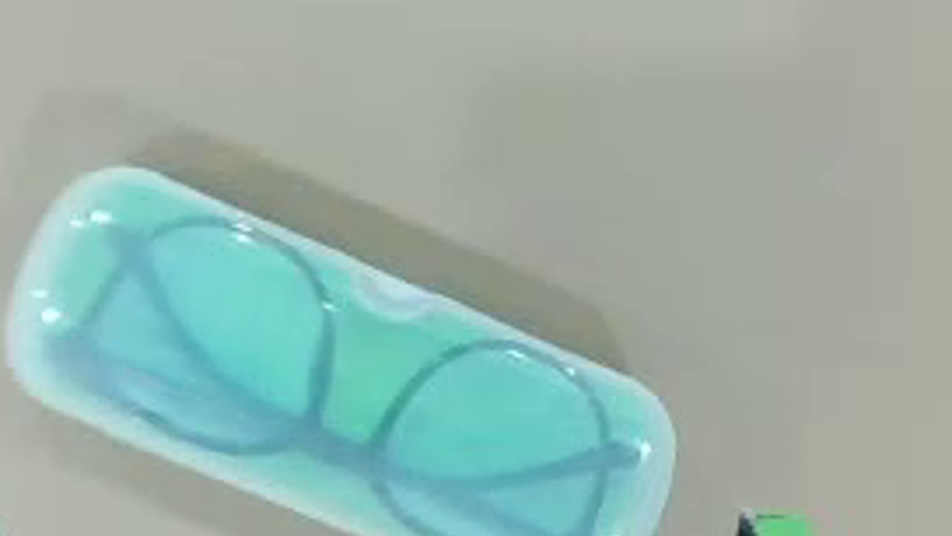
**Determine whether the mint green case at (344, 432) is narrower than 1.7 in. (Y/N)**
N

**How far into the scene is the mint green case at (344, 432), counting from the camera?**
28.7 cm

